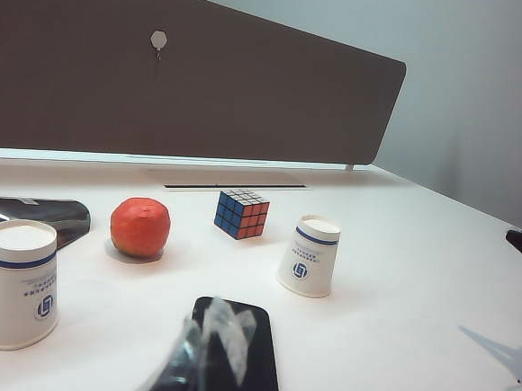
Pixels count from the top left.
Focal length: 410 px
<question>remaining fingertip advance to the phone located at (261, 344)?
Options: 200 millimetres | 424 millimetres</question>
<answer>200 millimetres</answer>
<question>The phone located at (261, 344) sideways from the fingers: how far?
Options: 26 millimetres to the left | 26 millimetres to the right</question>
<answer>26 millimetres to the right</answer>
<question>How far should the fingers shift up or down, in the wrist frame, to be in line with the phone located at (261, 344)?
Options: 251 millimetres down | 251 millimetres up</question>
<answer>251 millimetres down</answer>
